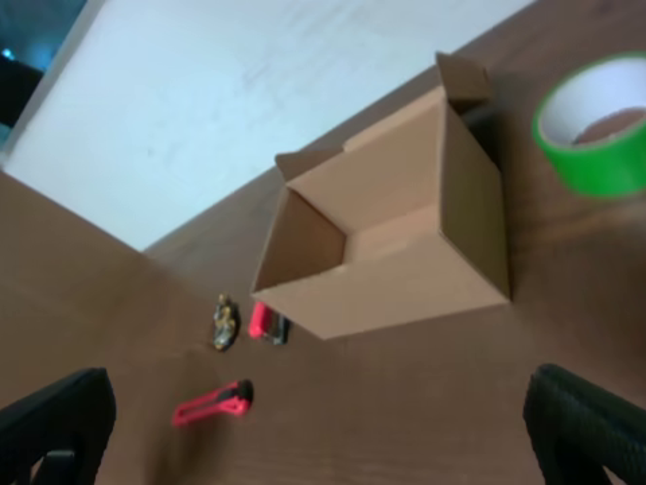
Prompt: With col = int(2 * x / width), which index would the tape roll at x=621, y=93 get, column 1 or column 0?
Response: Column 1

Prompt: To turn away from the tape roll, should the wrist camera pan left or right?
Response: Left

